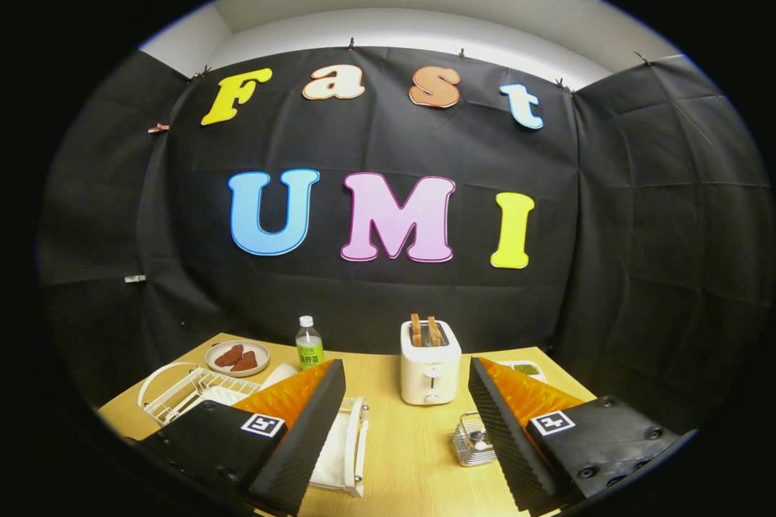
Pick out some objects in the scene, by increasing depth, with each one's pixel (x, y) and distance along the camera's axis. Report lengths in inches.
- white toaster: [429, 375]; 17.5 in
- green labeled bottle: [308, 341]; 19.6 in
- blue letter U: [246, 187]; 26.3 in
- pink letter M: [374, 203]; 29.4 in
- yellow letter I: [516, 207]; 33.2 in

